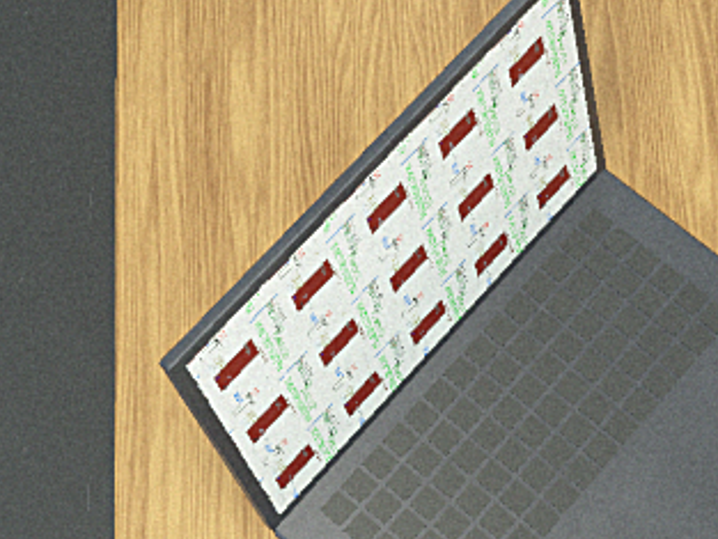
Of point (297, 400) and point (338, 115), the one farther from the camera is point (338, 115).
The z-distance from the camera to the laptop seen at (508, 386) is nine hundred eighty-seven millimetres.
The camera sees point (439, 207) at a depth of nine hundred eleven millimetres.
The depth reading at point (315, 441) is nine hundred thirty-five millimetres.
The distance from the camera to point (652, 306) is one thousand seven millimetres.
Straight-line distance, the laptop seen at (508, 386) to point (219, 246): two hundred six millimetres.
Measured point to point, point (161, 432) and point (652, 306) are three hundred fifteen millimetres apart.
